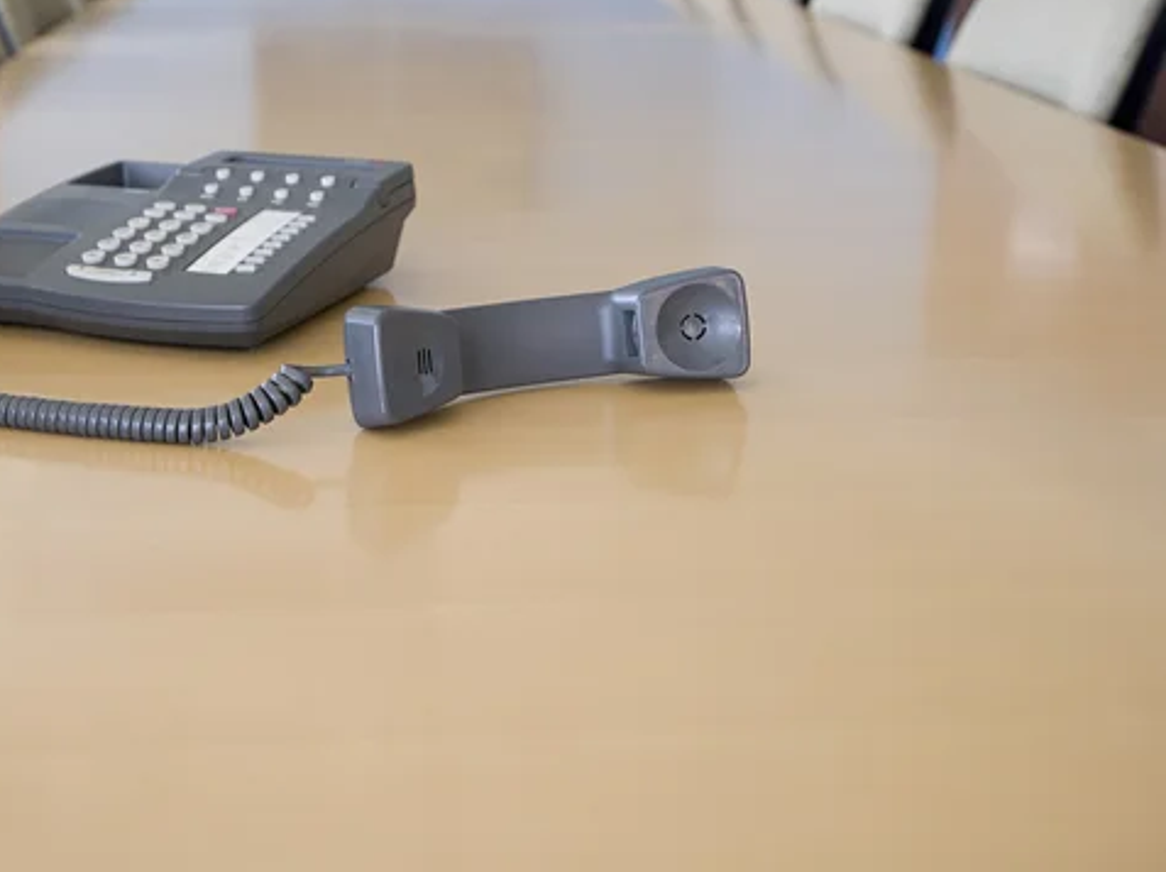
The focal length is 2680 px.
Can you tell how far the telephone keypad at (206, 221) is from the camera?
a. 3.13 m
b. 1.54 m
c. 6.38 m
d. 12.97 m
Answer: b
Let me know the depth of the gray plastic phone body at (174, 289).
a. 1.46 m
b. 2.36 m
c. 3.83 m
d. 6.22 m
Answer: a
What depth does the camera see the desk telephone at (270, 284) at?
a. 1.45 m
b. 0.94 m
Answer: a
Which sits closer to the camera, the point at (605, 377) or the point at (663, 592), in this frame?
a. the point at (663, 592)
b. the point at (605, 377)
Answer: a
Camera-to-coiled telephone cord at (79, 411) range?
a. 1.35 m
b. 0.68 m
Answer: a
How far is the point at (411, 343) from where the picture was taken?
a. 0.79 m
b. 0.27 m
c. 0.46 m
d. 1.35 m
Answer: d
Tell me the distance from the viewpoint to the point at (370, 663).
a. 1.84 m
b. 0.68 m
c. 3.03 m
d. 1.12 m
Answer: d
